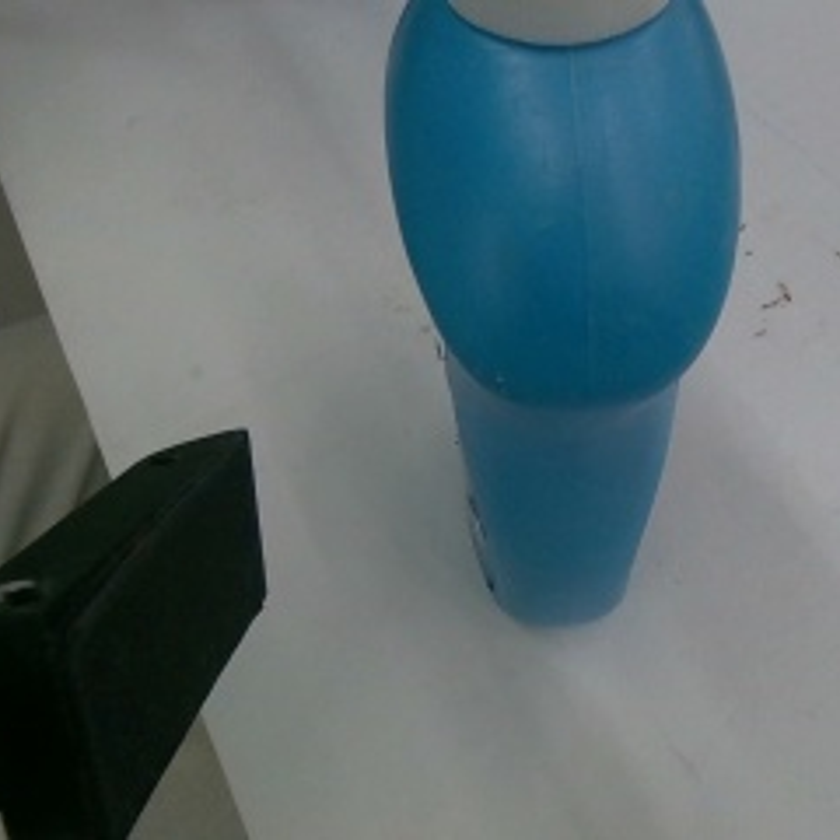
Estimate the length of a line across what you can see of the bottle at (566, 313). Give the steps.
Real size ≈ 4.1 cm
Endpoints: (432, 313), (719, 313)
Size in the image = 719 − 432 = 287 px
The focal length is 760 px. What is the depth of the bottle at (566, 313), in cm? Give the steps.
Depth = focal length × real size ÷ size in the image = 760 × 4.1 ÷ 287 = 10.9 cm
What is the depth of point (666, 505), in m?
0.251
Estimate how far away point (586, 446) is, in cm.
13.1
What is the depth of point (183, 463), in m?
0.086
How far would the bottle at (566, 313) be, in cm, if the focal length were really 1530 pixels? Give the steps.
Depth = focal length × real size ÷ size in the image = 1530 × 4.1 ÷ 287 = 21.9 cm
